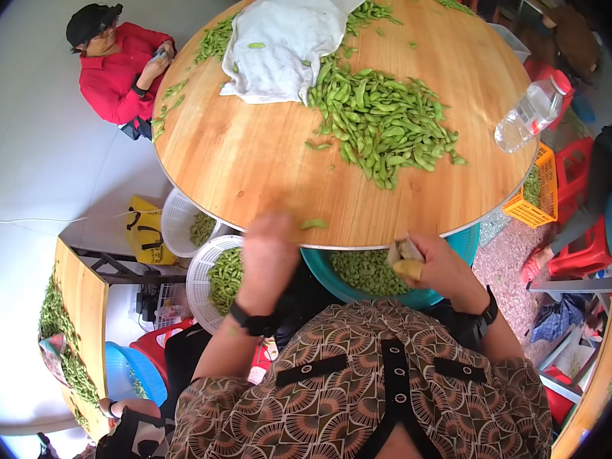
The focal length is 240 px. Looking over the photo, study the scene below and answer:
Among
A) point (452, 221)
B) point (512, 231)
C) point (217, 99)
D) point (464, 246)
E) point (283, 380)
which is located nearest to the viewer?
point (283, 380)

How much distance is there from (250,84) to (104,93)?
708 mm

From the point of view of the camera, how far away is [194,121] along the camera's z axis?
0.48 metres

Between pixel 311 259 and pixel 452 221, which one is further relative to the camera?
pixel 311 259

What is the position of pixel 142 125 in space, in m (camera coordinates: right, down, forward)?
(-0.719, -0.463, 0.782)

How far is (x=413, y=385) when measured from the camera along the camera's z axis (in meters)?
0.17

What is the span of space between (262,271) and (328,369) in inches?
6.29

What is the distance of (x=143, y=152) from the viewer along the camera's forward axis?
103.3cm

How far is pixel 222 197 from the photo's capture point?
1.374ft

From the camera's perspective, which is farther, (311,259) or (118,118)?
(118,118)

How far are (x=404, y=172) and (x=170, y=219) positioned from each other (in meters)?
1.17

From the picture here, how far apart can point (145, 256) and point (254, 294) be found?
965 millimetres

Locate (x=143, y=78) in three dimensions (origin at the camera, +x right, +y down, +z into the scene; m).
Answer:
(-0.583, -0.555, 0.571)

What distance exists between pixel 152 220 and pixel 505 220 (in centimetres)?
192.4

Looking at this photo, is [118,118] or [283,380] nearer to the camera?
[283,380]

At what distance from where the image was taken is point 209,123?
467 mm

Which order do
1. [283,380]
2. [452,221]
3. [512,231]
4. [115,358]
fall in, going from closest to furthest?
[283,380]
[452,221]
[115,358]
[512,231]

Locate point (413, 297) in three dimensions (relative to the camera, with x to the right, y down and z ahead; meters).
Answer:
(0.236, 0.148, 0.460)

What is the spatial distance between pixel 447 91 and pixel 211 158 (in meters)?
0.52

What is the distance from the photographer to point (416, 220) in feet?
1.11

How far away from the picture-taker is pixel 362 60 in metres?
0.42

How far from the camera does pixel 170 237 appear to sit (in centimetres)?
108.3

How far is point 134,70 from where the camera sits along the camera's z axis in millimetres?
578
